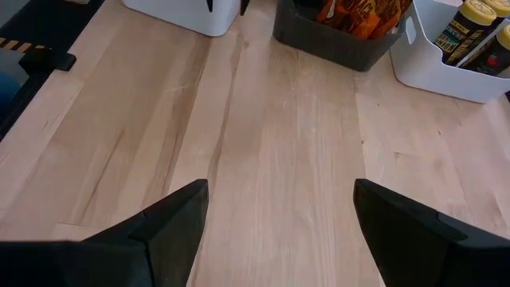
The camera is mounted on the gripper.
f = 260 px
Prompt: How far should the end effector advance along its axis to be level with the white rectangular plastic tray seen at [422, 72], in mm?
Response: About 325 mm.

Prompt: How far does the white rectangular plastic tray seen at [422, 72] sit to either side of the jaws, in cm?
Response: Right: 25.2 cm.

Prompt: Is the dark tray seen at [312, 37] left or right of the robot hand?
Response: Right.

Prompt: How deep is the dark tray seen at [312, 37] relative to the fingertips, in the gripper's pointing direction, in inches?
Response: About 13.6 in.

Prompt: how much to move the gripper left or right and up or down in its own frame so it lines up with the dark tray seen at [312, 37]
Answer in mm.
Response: Right: 78 mm / up: 72 mm.

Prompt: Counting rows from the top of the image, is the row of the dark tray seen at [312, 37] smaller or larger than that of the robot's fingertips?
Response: Smaller.

